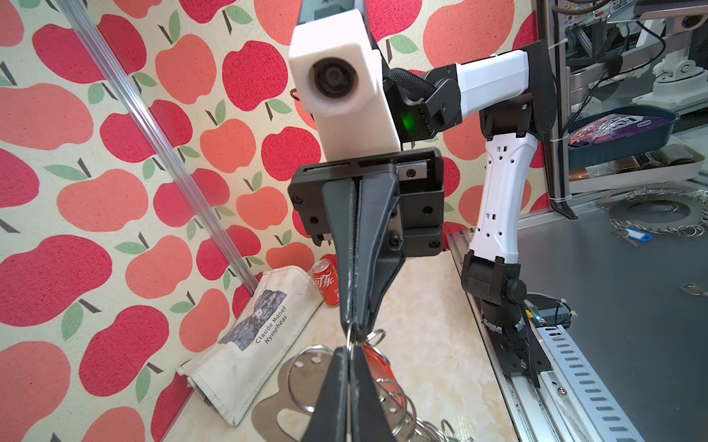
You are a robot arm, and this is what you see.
**Relative to the camera, is pixel (315, 216) farther off than pixel (119, 405)? (yes/no)**
No.

**depth from camera for pixel (306, 158)
(in m) Tell me briefly.**
Pixel (306, 158) appears at a camera distance of 0.723 metres.

**Depth reading at pixel (239, 224)? (in m) Tell me briefly.**
The distance between the lens and pixel (239, 224) is 0.868 metres.

**Estimate, in the real 3D scene, the distance from pixel (398, 351) to pixel (239, 224). (in m) Tell me briefly.**
The straight-line distance between pixel (398, 351) and pixel (239, 224) is 0.648 metres.

**What distance separates pixel (398, 351) from the camera? (in m) Tell me briefly.**
Pixel (398, 351) sits 0.507 metres from the camera.

**How much is the distance from pixel (306, 158) to pixel (315, 216)? (in m) Tell me briefly.**
The distance of pixel (306, 158) from pixel (315, 216) is about 0.575 metres.

**Measure how far pixel (53, 294) and pixel (478, 73) are from each other. (in m) Tell me briefly.**
Pixel (53, 294) and pixel (478, 73) sit about 0.842 metres from each other.

**Pixel (53, 294) nearer to the lens than pixel (478, 73)? (yes/no)**
No.

